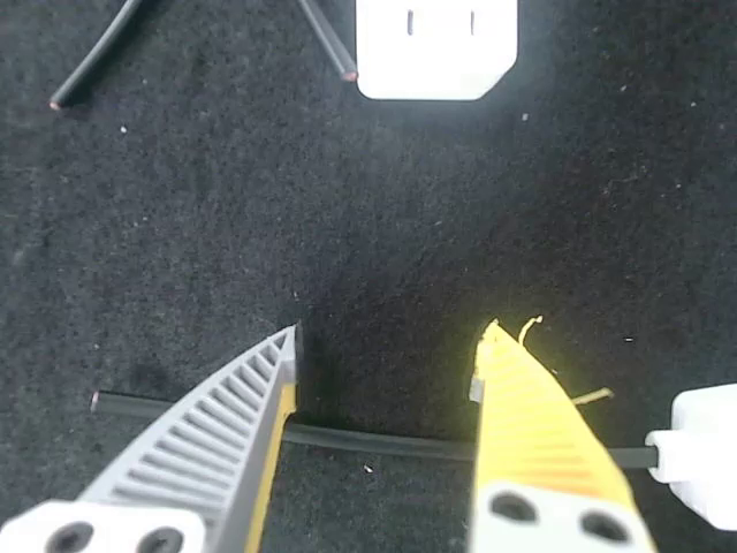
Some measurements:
ok so the slotted socket @ column 437, row 39 and the spot at pixel column 659, row 118, which one is further away from the camera in this shot
Tell me briefly. The spot at pixel column 659, row 118 is deeper.
Quick check: how far is the slotted socket @ column 437, row 39 from the spot at pixel column 363, row 181? Tell me briefly. Roughly 1.4 in in a straight line.
I'm checking: the spot at pixel column 413, row 133 further than 8.5 in from the camera? (Y/N) N
Depth estimate for the spot at pixel column 709, row 91, please. Tell me briefly. It's 4.9 in away.
Depth reading at the spot at pixel column 363, row 181? Tell me briefly. Estimated at 4.9 in.
What is the distance between the spot at pixel column 151, row 131 and the spot at pixel column 413, row 133, measured point to point? Tell me briefly. I get 2.4 in.
